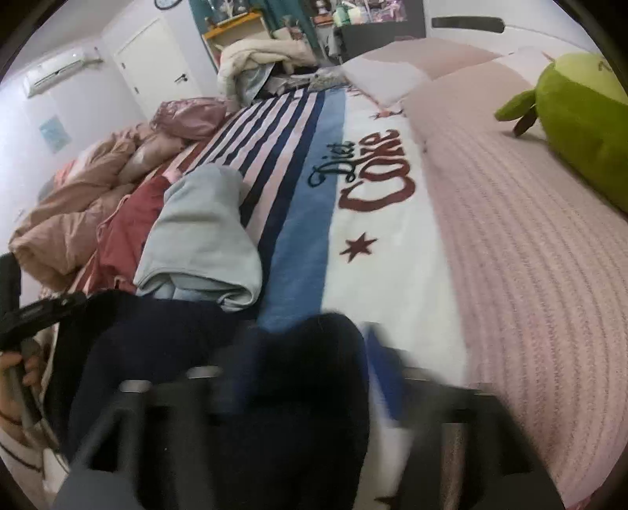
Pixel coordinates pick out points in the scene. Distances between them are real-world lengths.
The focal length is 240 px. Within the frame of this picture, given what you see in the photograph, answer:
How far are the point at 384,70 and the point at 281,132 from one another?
13.92 inches

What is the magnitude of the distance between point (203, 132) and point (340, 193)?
0.742m

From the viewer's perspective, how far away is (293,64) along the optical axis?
3.873 ft

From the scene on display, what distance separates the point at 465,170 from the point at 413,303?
0.466 ft

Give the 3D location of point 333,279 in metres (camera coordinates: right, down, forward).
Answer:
(0.023, 0.013, 0.237)

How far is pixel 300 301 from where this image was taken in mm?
234

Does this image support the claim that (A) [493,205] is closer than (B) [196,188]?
Yes

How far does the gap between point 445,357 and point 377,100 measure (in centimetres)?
58.9

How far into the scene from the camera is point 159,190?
369mm

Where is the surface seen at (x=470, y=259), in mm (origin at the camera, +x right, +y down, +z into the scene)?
(129, -5, 163)

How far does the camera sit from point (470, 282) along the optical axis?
6.21 inches

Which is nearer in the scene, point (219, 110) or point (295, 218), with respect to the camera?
point (295, 218)

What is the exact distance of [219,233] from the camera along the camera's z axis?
0.258 meters

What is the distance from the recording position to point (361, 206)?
0.286 meters

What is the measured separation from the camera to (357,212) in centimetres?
28.1

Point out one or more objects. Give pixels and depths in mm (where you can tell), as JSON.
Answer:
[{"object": "green plush toy", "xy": [577, 118]}, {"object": "pink bedspread", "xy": [530, 255]}, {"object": "striped blanket", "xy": [298, 196], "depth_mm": 341}, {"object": "folded light blue garment", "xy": [200, 239], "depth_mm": 251}, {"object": "beige duvet", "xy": [79, 212]}]

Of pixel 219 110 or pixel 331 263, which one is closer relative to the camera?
pixel 331 263

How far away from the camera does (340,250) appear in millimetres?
256
